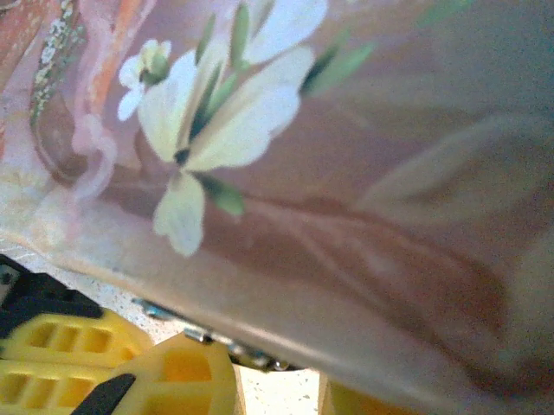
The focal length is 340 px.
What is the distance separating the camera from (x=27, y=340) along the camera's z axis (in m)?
0.140

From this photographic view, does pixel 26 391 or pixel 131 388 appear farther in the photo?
pixel 26 391

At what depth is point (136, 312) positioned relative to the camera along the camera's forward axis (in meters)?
0.283

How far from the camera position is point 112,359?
13.9cm

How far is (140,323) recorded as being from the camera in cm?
27.9

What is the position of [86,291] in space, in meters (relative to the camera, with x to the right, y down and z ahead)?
(-0.188, 0.080, 0.330)

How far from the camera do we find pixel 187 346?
0.074 meters

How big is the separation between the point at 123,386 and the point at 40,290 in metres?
0.159

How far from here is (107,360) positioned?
0.138m

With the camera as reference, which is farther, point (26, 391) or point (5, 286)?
point (5, 286)

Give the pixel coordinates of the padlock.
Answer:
[243, 353]

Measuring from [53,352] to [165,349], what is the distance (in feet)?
0.321

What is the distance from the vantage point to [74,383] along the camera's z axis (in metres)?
0.132

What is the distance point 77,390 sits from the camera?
0.434 ft

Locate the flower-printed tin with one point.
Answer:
(346,173)

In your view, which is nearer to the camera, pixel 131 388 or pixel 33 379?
pixel 131 388

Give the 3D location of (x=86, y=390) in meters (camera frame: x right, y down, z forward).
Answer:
(-0.076, 0.072, 0.134)

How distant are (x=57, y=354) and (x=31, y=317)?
23 mm
